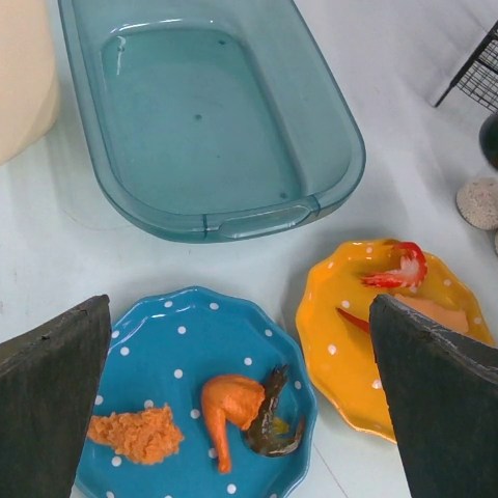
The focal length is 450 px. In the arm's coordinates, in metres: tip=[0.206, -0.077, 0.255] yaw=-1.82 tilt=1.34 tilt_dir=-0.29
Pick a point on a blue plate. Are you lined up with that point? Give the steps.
Blue plate: at (193, 334)
Spot straight below the gripper: (191, 405)
Error right in the picture ≈ -0.001 m
Error up in the picture ≈ 0.058 m
Picture right, in the arm's axes = (cos(yaw), sin(yaw)) = (cos(-1.82), sin(-1.82)) = (-0.247, -0.969)
Picture up, in the arm's axes = (-sin(yaw), cos(yaw)) = (0.969, -0.247)
Move = error right × picture right + error up × picture up = -0.001 × (-0.247, -0.969) + 0.058 × (0.969, -0.247) = (0.056, -0.013) m
Target = tip + move = (0.206, -0.077) + (0.056, -0.013) = (0.262, -0.090) m
Distance to move = √(0.056² + (-0.013)²) = 0.057 m
Lined up (within 0.02 m)? 0.057 ≥ 0.02, so no
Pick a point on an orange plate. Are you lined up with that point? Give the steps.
Orange plate: at (336, 344)
Spot straight below the gripper: (191, 405)
Error right in the picture ≈ 0.130 m
Error up in the picture ≈ 0.056 m
Picture right, in the arm's axes = (cos(yaw), sin(yaw)) = (cos(-1.82), sin(-1.82)) = (-0.247, -0.969)
Picture up, in the arm's axes = (-sin(yaw), cos(yaw)) = (0.969, -0.247)
Move = error right × picture right + error up × picture up = 0.130 × (-0.247, -0.969) + 0.056 × (0.969, -0.247) = (0.022, -0.140) m
Target = tip + move = (0.206, -0.077) + (0.022, -0.140) = (0.228, -0.217) m
Distance to move = √(0.022² + (-0.140)²) = 0.142 m
Lined up (within 0.02 m)? 0.142 ≥ 0.02, so no
